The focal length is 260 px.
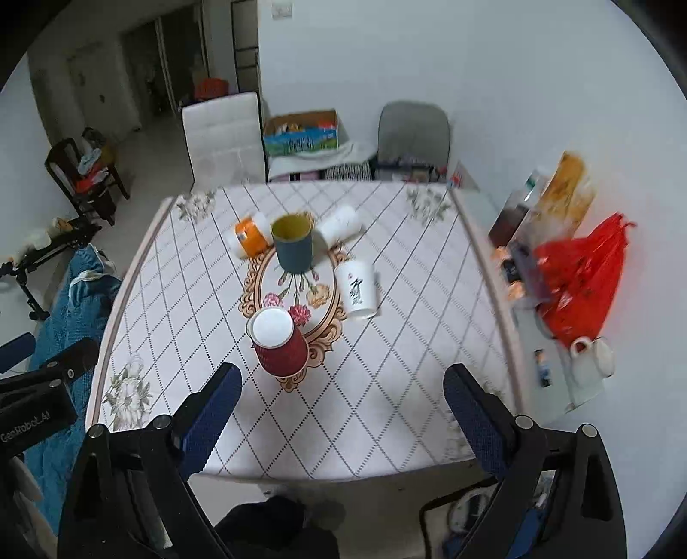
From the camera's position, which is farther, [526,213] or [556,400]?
[526,213]

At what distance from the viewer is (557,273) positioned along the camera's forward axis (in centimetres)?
48.1

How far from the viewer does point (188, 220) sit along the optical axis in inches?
25.16

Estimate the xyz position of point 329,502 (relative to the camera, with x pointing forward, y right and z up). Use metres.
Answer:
(0.826, -0.046, -0.848)

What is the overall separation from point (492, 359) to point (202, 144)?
5.045 ft

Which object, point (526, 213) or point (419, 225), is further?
point (419, 225)

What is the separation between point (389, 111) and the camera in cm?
115.5

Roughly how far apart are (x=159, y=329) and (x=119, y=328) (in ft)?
0.428

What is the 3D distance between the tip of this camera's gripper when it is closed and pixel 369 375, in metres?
0.338

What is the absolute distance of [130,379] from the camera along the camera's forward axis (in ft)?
1.295

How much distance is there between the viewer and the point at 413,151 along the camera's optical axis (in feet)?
4.192

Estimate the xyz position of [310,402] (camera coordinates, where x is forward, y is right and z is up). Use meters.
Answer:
(0.415, -0.051, -0.183)

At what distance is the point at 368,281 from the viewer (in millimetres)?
476

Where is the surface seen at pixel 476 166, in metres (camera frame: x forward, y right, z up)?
(1.054, 0.655, 0.607)

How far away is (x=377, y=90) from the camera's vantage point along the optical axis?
1.083 meters

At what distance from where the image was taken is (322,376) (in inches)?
17.37

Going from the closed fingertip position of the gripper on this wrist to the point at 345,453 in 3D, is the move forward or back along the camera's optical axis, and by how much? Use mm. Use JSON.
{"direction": "forward", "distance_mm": 240}

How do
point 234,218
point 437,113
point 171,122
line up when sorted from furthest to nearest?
point 171,122 → point 437,113 → point 234,218

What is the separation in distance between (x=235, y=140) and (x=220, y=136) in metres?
0.093

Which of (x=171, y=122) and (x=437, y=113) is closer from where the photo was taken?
(x=437, y=113)

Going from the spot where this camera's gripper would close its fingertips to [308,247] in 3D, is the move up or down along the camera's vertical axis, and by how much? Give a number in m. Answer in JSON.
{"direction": "up", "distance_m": 0.123}

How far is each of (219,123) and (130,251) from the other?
1.269 metres

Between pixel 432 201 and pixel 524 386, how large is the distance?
0.555 meters

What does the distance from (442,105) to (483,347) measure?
133.3 cm

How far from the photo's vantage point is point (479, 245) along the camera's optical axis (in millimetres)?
628

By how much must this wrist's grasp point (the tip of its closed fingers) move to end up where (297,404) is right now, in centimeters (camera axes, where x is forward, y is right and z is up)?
(28.1, -7.4, -15.1)

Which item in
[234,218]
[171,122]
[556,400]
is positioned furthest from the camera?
[171,122]
